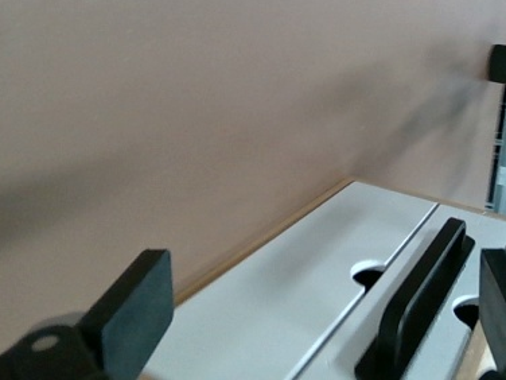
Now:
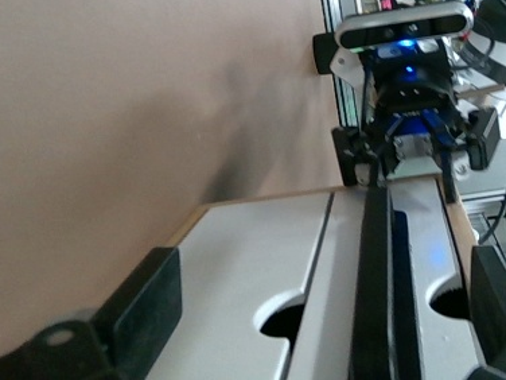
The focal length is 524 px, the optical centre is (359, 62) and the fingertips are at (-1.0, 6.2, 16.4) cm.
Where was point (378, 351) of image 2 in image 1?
[397, 314]
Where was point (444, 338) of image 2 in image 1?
[449, 329]
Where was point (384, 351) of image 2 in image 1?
[400, 315]
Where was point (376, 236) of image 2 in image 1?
[438, 247]
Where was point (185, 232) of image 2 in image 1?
[333, 193]
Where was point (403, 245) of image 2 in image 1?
[459, 263]
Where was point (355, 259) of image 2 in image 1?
[419, 257]
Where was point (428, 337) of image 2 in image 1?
[440, 324]
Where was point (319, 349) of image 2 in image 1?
[376, 304]
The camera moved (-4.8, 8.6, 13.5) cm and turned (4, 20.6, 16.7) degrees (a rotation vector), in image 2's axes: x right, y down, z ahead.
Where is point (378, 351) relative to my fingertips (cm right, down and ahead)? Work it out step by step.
Match in image 1: (397, 314)
Lens distortion: small
Without the rotation = (397, 314) rotated by (-4, -20.6, -16.7) degrees = (287, 370)
Parallax in x = 287 - 378 = -91 px
Pixels from centre = 287 - 359 = -72 px
Depth = (focal length * move right - pixels from centre * move ahead) / parallax = (524 * (-4.8) - (-72) * 13.5) / (-91) = (-2515.2 - (-972)) / (-91) = -1543.2 / (-91) = 17.0 cm
Right of the camera = (x - centre x) * depth / focal length = (378 - 359) * 17.0 / 524 = 0.6 cm
Down from the camera = (y - centre y) * depth / focal length = (351 - 62) * 17.0 / 524 = 9.4 cm
From the fingertips = (right, down, depth) - fingertips = (0.6, 9.4, 17.0) - (-1.0, 6.2, 16.4) = (1.6, 3.2, 0.6) cm
Would the fingertips close on that exact spot? no
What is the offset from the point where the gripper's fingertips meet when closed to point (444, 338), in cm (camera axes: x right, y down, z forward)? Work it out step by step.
Match in image 1: (449, 329)
Lens distortion: small
Without the rotation = (449, 329) rotated by (-4, -20.6, -16.7) degrees = (341, 359)
Parallax in x = 341 - 444 = -103 px
Pixels from centre = 341 - 359 = -18 px
Depth = (focal length * move right - pixels from centre * move ahead) / parallax = (524 * (-4.8) - (-18) * 13.5) / (-103) = (-2515.2 - (-243)) / (-103) = -2272.2 / (-103) = 22.1 cm
Right of the camera ≈ 3.6 cm
Down from the camera ≈ 11.8 cm
From the fingertips = (right, down, depth) - fingertips = (3.6, 11.8, 22.1) - (-1.0, 6.2, 16.4) = (4.6, 5.6, 5.7) cm
Would the fingertips close on that exact spot? no
